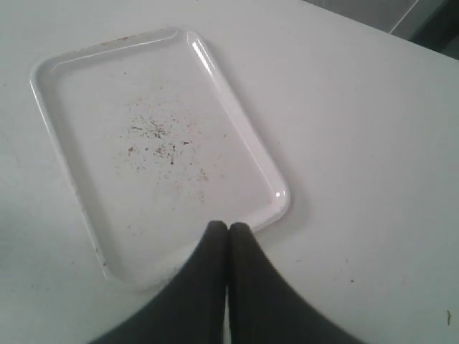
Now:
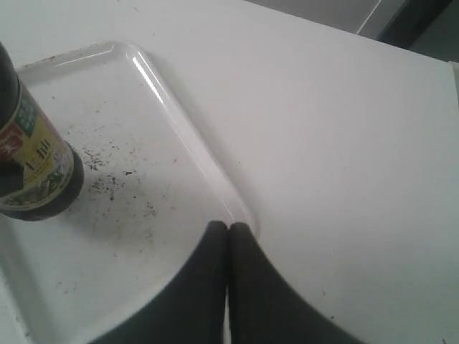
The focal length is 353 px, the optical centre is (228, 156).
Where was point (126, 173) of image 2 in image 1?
[184, 142]
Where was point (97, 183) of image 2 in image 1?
[160, 149]
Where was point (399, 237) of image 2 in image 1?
[415, 220]
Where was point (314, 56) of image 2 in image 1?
[352, 53]
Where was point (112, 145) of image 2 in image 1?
[173, 118]
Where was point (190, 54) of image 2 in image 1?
[241, 43]
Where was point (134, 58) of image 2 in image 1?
[194, 44]
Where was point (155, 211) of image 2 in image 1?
[207, 177]
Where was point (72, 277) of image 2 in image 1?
[139, 223]
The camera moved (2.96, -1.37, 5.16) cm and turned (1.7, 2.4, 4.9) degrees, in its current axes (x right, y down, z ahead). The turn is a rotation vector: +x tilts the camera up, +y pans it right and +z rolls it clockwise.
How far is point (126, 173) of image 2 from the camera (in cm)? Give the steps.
Match in image 1: (184, 142)
Lens distortion: small
Corrected for the turn = (184, 142) rotated by (-1.7, -2.4, -4.9) degrees = (168, 157)
Disparity in x = 168 − 126 = 42 px
Pixels from centre = 168 − 228 = -60 px
Depth = (focal length × move right − pixels from centre × move ahead) ÷ disparity = (353 × 2.96 − (-60) × 5.16) ÷ 42 = (1044.88 − (-309.6)) ÷ 42 = 1354.48 ÷ 42 = 32.2 cm
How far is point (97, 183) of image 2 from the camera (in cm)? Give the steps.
Match in image 1: (160, 149)
Lens distortion: small
Corrected for the turn = (160, 149) rotated by (-1.7, -2.4, -4.9) degrees = (145, 166)
Disparity in x = 145 − 97 = 48 px
Pixels from centre = 145 − 228 = -83 px
Depth = (focal length × move right − pixels from centre × move ahead) ÷ disparity = (353 × 2.96 − (-83) × 5.16) ÷ 48 = (1044.88 − (-428.28)) ÷ 48 = 1473.16 ÷ 48 = 30.7 cm
